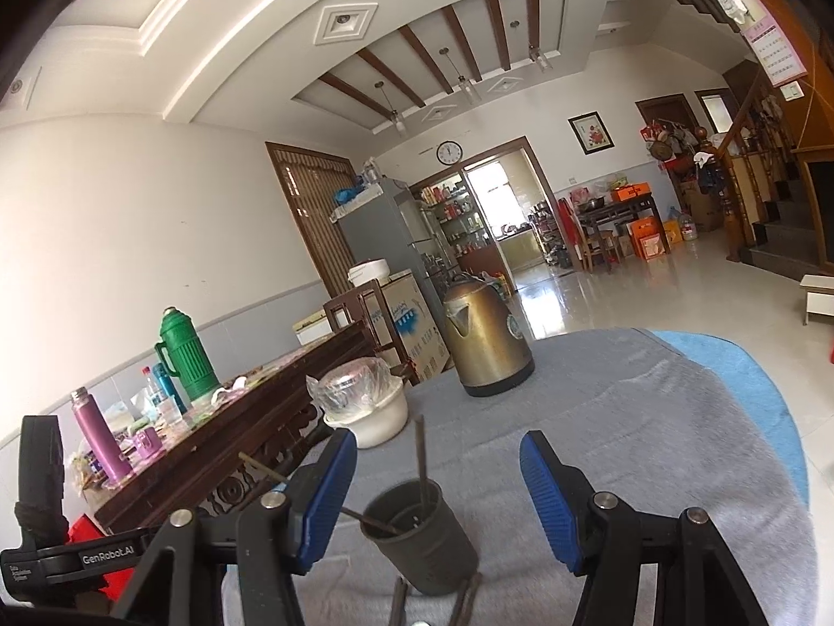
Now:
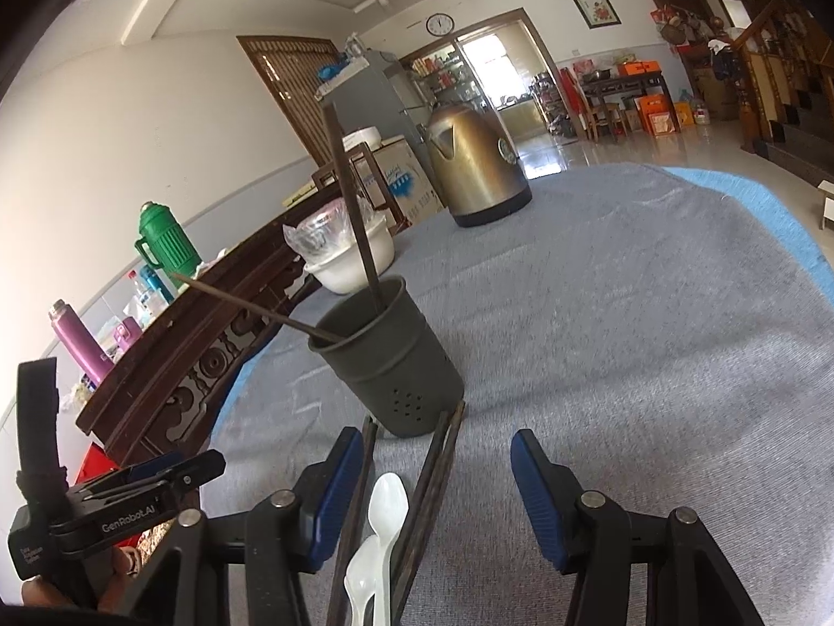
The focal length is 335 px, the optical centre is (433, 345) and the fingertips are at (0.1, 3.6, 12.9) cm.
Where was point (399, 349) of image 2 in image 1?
[435, 541]
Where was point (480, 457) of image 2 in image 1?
[493, 613]
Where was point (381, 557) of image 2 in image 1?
out of view
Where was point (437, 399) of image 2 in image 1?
[458, 570]
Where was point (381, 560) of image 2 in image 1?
out of view
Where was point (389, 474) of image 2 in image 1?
[420, 622]
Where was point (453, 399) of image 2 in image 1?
[470, 569]
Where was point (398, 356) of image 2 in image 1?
[435, 546]
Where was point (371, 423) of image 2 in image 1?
[402, 583]
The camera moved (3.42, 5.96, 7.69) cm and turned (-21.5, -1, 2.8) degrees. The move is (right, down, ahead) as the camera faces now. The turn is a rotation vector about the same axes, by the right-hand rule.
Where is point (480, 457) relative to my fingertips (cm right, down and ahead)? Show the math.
Match in image 1: (493, 613)
Lens distortion: too large to triangulate
Depth by eye: about 20.9 cm
Right of the camera: about 3.0 cm
Down from the camera: about 7.3 cm
Offset = (right, down, depth) - fingertips = (3.0, 7.3, 20.9) - (0.1, 3.6, 12.9) = (2.9, 3.7, 8.0) cm
Between the fingers? no
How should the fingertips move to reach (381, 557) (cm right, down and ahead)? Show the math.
Match in image 1: out of view, so can't triangulate
Depth by eye: about 16.9 cm
Right of the camera: about -3.1 cm
Down from the camera: about 12.6 cm
Offset = (right, down, depth) - fingertips = (-3.1, 12.6, 16.9) - (0.1, 3.6, 12.9) = (-3.2, 9.0, 4.0) cm
Between the fingers? no
